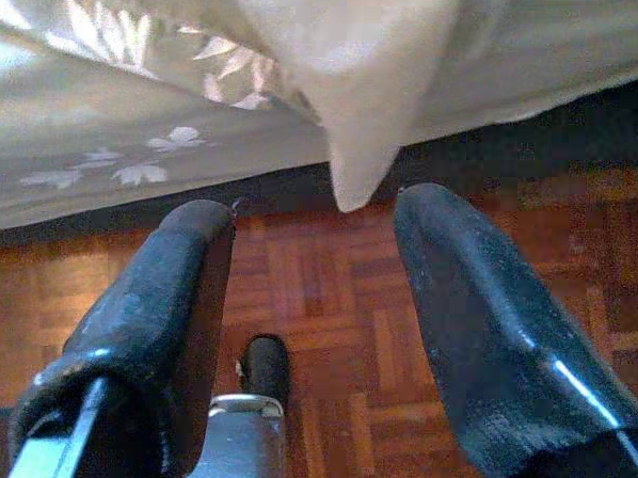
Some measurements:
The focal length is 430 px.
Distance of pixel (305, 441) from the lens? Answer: 695mm
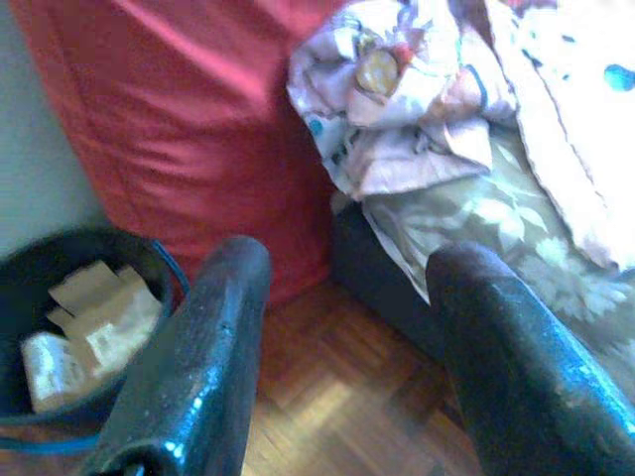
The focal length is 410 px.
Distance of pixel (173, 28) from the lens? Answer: 399mm
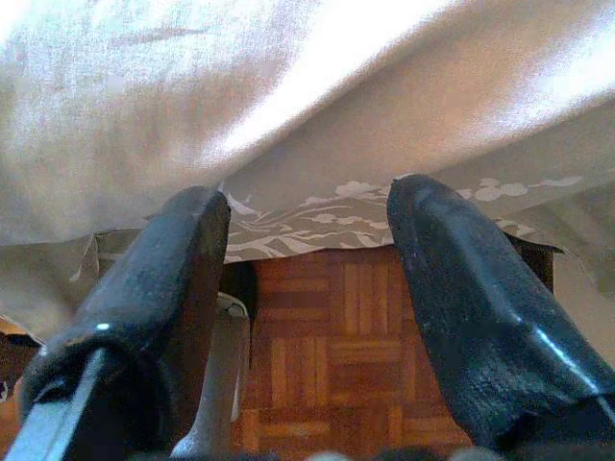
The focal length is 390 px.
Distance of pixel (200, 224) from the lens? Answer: 76mm
